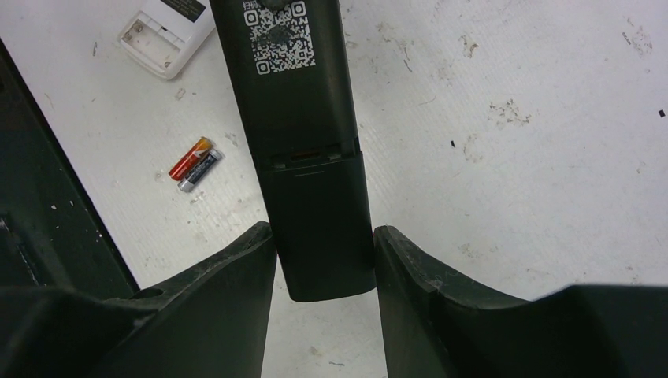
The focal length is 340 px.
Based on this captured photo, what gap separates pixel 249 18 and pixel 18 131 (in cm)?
29.9

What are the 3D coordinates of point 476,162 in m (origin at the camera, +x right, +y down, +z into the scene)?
(0.127, -0.022, 0.297)

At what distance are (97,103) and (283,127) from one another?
258 millimetres

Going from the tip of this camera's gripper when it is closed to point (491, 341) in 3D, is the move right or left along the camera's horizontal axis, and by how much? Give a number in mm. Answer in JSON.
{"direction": "right", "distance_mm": 26}

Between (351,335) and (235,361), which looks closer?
(235,361)

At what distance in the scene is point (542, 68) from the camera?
0.305m

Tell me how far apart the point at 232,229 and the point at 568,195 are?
0.961 ft

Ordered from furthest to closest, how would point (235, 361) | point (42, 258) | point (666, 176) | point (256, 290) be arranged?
point (666, 176), point (42, 258), point (256, 290), point (235, 361)

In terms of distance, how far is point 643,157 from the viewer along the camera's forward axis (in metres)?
0.303

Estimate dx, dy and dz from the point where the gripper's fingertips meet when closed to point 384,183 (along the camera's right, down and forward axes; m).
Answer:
(0.049, -0.023, 0.144)

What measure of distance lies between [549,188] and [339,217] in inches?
9.94

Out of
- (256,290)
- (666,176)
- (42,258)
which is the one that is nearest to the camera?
(256,290)

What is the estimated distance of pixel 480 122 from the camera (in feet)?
0.983

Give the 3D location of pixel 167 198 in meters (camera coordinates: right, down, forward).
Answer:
(-0.138, 0.009, 0.287)

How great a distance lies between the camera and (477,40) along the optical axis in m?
0.304

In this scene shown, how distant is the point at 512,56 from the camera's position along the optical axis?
0.999ft

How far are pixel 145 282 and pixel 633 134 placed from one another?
445mm

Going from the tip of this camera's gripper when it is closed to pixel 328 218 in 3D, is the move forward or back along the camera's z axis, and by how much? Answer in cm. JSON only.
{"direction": "back", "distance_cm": 1.9}

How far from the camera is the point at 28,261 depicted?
278mm

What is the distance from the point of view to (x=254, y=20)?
0.105 m

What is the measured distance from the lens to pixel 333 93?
0.115 meters

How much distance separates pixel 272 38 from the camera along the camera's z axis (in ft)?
0.350

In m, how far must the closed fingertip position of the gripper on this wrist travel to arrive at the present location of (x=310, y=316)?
0.162

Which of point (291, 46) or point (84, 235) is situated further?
point (84, 235)

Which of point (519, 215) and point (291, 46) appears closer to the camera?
point (291, 46)

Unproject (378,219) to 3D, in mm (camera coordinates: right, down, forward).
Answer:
(40, 26, 291)

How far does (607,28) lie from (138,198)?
1.456 feet
